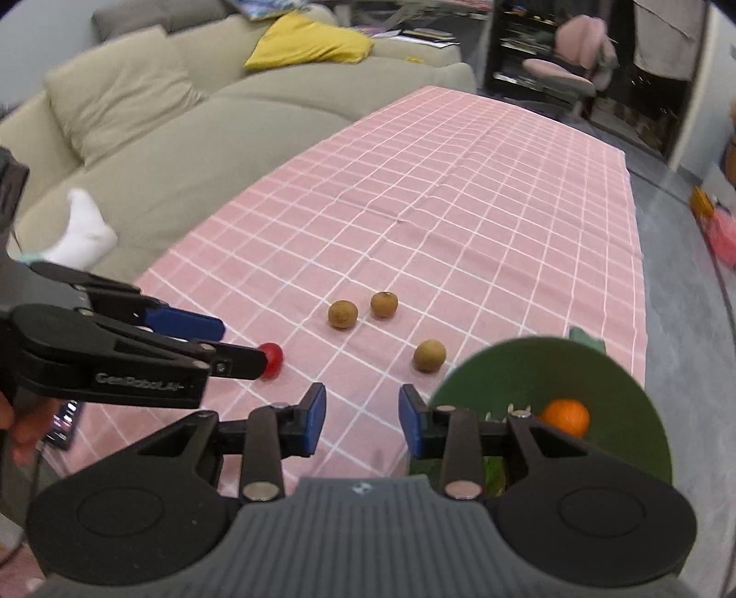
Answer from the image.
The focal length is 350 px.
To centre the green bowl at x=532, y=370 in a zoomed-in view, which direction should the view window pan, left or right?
Right.

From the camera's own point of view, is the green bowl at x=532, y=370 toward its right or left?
Right.

